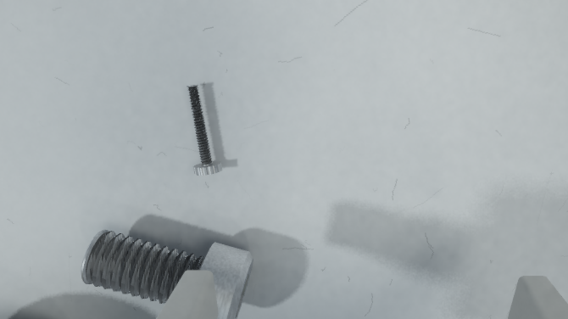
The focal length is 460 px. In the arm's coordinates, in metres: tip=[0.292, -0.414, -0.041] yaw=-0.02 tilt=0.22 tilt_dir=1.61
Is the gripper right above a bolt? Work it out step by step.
Bolt: at (202, 137)
Going straight down, the gripper lands at: (356, 231)
Error right in the image: about -0.054 m
Error up in the image: about 0.035 m
Image right, in the arm's axes = (cos(yaw), sin(yaw)) = (cos(-0.02), sin(-0.02)) = (1.000, -0.020)
Image up, in the arm's axes = (-sin(yaw), cos(yaw)) = (0.020, 1.000)
Move = error right * image right + error up * image up = -0.054 * (1.000, -0.020) + 0.035 * (0.020, 1.000) = (-0.053, 0.036) m
Target = tip + move = (0.292, -0.414) + (-0.053, 0.036) = (0.239, -0.378) m
Length of the move = sqrt((-0.053)^2 + 0.036^2) = 0.064 m
Lined up (within 0.02 m)? 0.064 >= 0.02, so no
